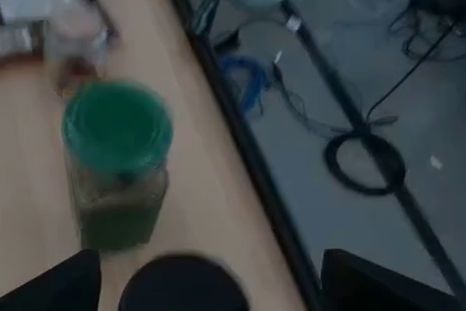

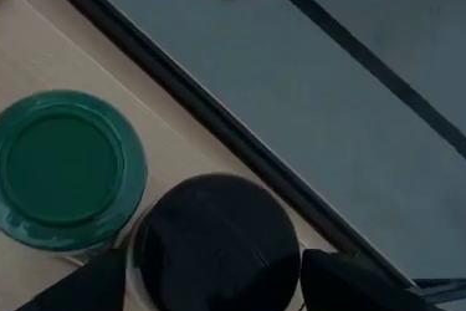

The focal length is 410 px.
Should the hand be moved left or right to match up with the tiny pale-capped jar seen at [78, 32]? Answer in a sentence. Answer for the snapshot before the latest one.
The tiny pale-capped jar seen at [78, 32] is positioned to the gripper's left.
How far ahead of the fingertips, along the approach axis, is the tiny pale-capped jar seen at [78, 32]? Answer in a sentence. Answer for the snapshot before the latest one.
Projected onto the approach axis, the distance from the fingertips to the tiny pale-capped jar seen at [78, 32] comes to 17.6cm.
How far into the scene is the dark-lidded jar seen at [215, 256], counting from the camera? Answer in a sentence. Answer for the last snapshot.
The distance between the lens and the dark-lidded jar seen at [215, 256] is 9.6cm.
